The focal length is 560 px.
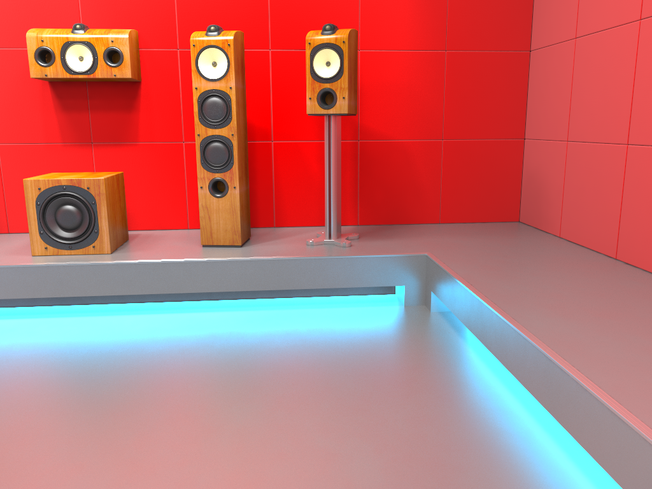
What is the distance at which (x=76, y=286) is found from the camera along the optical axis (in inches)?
98.7

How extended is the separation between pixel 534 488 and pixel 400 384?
600mm

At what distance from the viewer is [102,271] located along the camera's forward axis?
2503 millimetres

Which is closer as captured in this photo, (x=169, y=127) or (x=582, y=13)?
(x=582, y=13)

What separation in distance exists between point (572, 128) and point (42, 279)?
262cm

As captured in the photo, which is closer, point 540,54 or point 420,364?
point 420,364

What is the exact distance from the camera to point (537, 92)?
320cm

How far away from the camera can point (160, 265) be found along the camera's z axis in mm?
2523

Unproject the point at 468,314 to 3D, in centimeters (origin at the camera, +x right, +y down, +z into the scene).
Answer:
(52, 26, 208)

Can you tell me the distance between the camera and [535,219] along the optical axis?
3255mm

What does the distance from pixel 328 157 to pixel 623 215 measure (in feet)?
4.43

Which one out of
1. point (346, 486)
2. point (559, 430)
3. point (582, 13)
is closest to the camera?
point (346, 486)

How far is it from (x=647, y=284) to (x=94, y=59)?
2704 mm

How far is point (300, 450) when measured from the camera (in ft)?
4.90

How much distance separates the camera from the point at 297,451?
4.88ft

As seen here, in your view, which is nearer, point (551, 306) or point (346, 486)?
point (346, 486)

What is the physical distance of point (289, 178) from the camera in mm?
3285

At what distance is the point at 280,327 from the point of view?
2.40 m

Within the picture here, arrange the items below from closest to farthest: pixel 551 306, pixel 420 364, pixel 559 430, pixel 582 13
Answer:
1. pixel 559 430
2. pixel 551 306
3. pixel 420 364
4. pixel 582 13

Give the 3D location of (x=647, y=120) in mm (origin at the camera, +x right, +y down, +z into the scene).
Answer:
(1290, -497, 2268)

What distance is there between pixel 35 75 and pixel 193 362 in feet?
5.85

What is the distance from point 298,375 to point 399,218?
1666 mm

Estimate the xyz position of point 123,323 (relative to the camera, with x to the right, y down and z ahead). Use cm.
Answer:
(-88, 35, 246)
